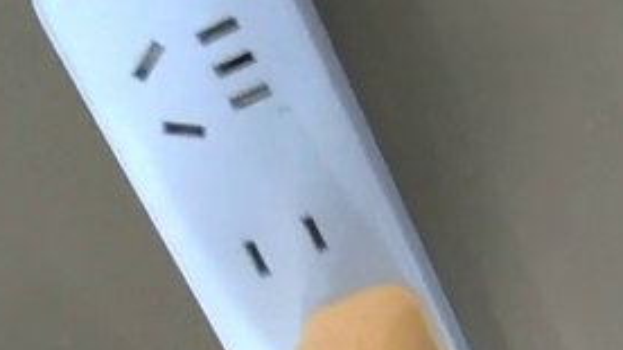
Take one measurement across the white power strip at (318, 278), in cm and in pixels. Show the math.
Actual span ≈ 4.4 cm
Opposite edges: (216, 330), (414, 231)
Apparent span = √((414 − 216)² + (330 − 231)²) = 221 px
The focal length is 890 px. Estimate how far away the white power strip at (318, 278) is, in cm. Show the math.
Distance from the camera = focal length × actual span ÷ apparent span = 890 × 4.4 ÷ 221 = 17.7 cm
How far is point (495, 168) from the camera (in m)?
0.19
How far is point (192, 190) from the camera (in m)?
0.17
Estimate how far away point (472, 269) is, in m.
0.20
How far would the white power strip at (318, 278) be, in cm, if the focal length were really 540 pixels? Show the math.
Distance from the camera = focal length × actual span ÷ apparent span = 540 × 4.4 ÷ 221 = 10.8 cm
